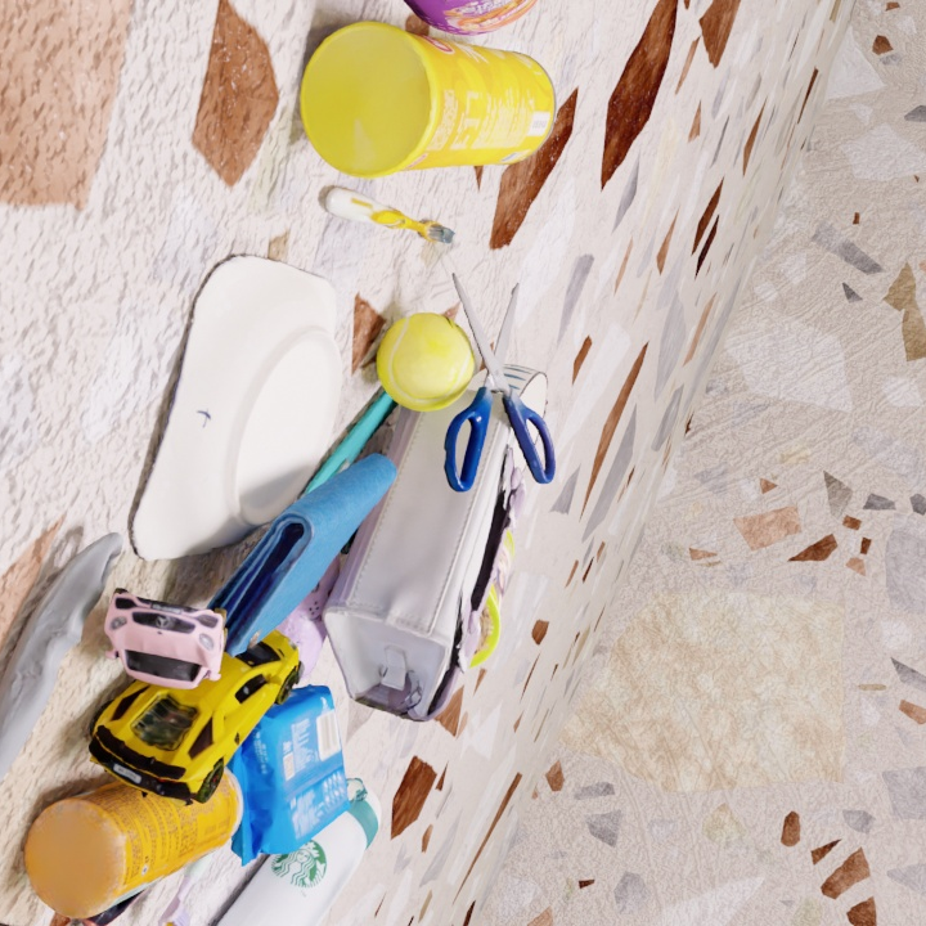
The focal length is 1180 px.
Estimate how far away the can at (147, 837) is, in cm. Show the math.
Opposite edges: (29, 881), (236, 778)
Physical size ≈ 12.6 cm
Size in the image = √((236 - 29)² + (881 - 778)²) = 231 px
Depth = focal length × physical size / size in the image = 1180 × 12.6 / 231 = 64.4 cm
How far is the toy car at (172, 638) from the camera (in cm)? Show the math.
Opposite edges: (104, 625), (223, 653)
Physical size ≈ 5.9 cm
Size in the image = √((223 - 104)² + (653 - 625)²) = 122 px
Depth = focal length × physical size / size in the image = 1180 × 5.9 / 122 = 57.1 cm
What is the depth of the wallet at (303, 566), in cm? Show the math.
Opposite edges: (380, 453), (224, 651)
Physical size ≈ 14.2 cm
Size in the image = √((380 - 224)² + (651 - 453)²) = 252 px
Depth = focal length × physical size / size in the image = 1180 × 14.2 / 252 = 66.5 cm
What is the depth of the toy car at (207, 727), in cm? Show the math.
Opposite edges: (278, 631), (152, 792)
Physical size ≈ 11.1 cm
Size in the image = √((278 - 152)² + (792 - 631)²) = 204 px
Depth = focal length × physical size / size in the image = 1180 × 11.1 / 204 = 64.2 cm
